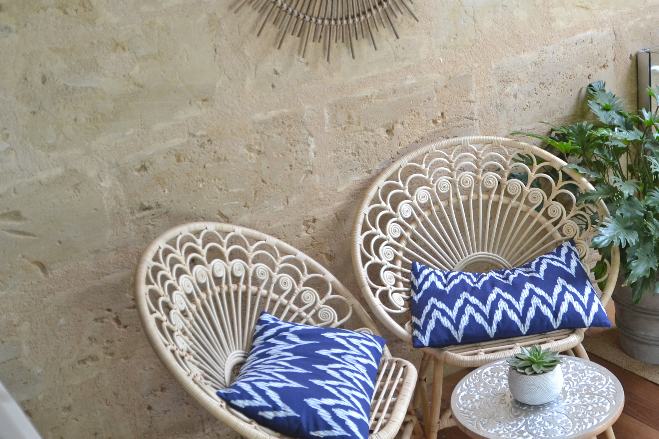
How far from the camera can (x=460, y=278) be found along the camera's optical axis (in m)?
2.51

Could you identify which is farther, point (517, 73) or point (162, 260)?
point (517, 73)

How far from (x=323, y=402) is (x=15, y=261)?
768 millimetres

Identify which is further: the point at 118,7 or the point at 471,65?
the point at 471,65

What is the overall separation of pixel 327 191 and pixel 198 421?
0.68 meters

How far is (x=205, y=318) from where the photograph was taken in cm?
235

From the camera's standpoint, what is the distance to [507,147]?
2750 mm

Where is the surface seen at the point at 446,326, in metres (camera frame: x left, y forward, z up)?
(-0.29, 2.42, -0.27)

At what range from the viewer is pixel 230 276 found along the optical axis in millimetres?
2386

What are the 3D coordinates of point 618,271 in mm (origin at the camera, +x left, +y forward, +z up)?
(-786, 2550, -145)

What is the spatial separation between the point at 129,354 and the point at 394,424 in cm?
71

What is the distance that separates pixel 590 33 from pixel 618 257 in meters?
0.87

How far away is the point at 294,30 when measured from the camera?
2456 millimetres

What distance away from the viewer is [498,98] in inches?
113

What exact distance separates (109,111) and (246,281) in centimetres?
54

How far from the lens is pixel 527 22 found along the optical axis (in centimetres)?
286

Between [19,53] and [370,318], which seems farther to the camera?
[370,318]

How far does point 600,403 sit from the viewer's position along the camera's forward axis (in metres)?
2.15

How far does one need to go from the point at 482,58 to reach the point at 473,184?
0.39 m

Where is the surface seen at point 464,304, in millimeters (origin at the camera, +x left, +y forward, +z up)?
(-344, 2432, -217)

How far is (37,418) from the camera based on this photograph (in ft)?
7.79
